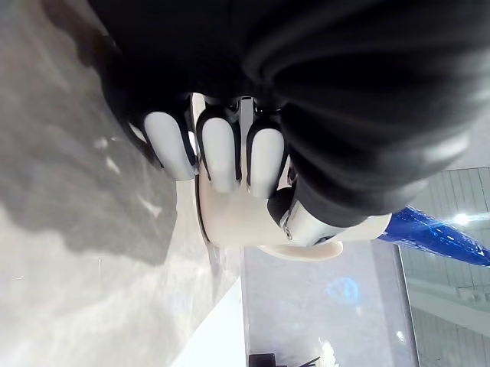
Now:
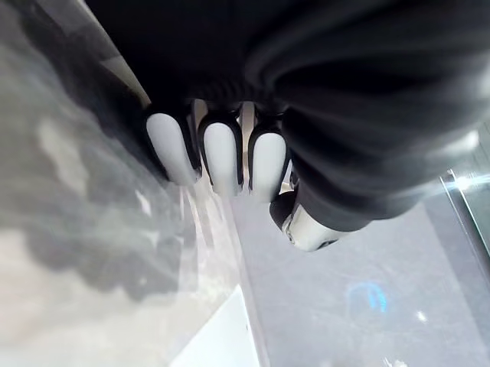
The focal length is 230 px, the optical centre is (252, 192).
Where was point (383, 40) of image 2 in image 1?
on the gripper
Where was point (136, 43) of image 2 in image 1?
on the gripper
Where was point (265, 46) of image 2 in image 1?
on the gripper
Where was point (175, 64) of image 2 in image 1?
on the gripper
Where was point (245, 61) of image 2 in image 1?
on the gripper
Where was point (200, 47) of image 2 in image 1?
on the gripper
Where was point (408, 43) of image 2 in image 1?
on the gripper
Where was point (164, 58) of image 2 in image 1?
on the gripper
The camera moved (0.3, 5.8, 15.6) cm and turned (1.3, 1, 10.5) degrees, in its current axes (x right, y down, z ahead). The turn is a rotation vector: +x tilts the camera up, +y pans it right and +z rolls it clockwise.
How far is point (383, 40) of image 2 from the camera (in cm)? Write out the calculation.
Match in image 1: it moves with the camera, so can't triangulate
Depth ≈ 4.0 cm
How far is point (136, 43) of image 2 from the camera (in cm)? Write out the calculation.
Match in image 1: it moves with the camera, so can't triangulate
Depth ≈ 6.4 cm
